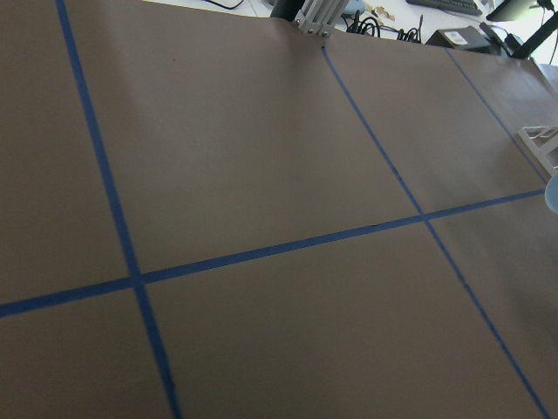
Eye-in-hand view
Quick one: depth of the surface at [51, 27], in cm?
It's 47.1cm away.

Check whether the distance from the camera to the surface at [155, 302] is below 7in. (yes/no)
No.

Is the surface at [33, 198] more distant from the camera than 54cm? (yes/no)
No.

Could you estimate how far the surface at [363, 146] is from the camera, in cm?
Estimated at 60.3cm.

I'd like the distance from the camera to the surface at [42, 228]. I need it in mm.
It's roughly 349mm from the lens.

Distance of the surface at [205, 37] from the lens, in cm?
About 58.1cm from the camera.

